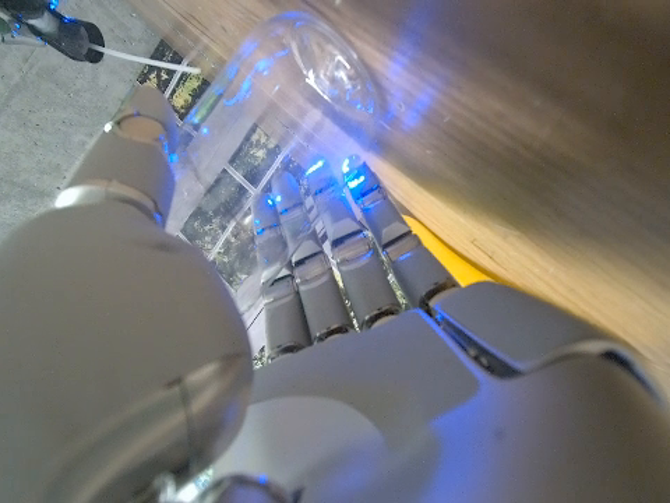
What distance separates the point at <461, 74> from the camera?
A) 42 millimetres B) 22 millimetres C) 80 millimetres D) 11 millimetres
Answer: C
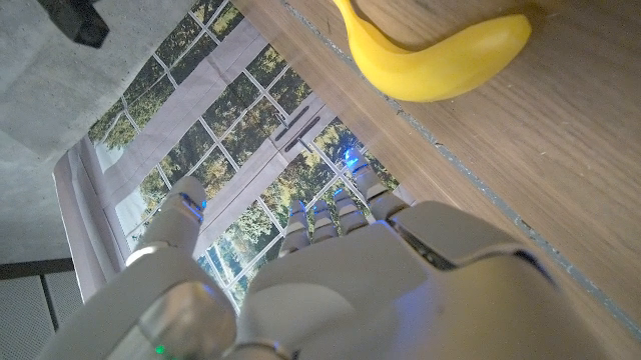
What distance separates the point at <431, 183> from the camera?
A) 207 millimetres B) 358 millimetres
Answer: B
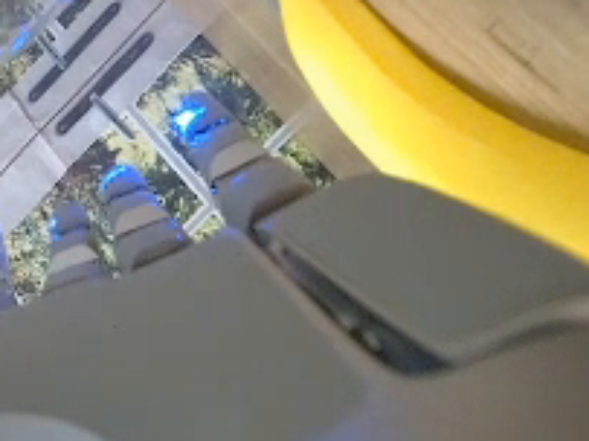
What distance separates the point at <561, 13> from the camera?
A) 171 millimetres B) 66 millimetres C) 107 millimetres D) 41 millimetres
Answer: A
